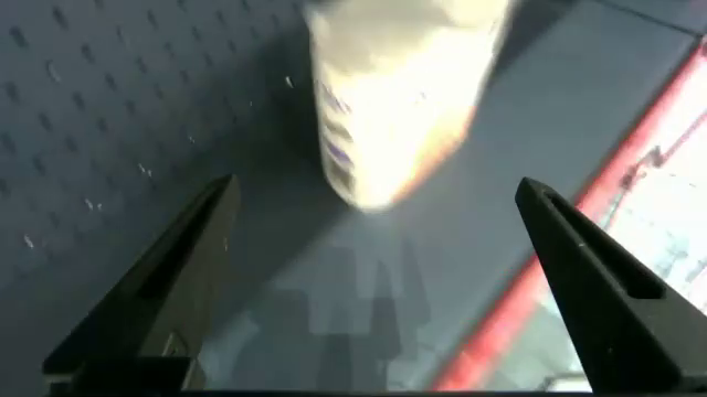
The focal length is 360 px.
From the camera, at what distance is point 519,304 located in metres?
0.276

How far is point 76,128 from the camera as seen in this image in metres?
0.282

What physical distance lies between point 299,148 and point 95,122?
17.2cm

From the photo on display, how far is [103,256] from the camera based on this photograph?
0.322 m

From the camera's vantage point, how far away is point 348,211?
12.84 inches

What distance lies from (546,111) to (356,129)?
0.247m

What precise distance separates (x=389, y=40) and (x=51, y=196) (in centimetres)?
29.7

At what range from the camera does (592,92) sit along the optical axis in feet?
1.235

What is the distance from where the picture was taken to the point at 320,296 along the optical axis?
28.8 centimetres

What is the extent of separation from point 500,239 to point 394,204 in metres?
0.093

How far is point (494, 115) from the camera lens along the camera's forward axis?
372mm

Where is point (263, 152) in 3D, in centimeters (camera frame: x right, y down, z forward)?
(-9.1, -5.2, 36.4)

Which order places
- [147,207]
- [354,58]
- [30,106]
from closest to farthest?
[354,58] → [30,106] → [147,207]

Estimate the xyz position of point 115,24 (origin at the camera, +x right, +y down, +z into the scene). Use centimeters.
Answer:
(-17.8, -13.4, 26.8)

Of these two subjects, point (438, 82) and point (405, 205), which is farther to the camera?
point (405, 205)

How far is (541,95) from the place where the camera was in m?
0.381

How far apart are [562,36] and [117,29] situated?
0.463 m

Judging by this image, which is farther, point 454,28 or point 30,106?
point 30,106

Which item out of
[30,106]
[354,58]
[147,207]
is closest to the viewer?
[354,58]

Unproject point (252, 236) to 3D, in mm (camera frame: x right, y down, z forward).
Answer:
(-90, 29, 321)

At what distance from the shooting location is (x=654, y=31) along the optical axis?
41.9 centimetres

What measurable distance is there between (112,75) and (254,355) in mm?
244

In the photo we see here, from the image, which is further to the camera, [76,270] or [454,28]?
[76,270]
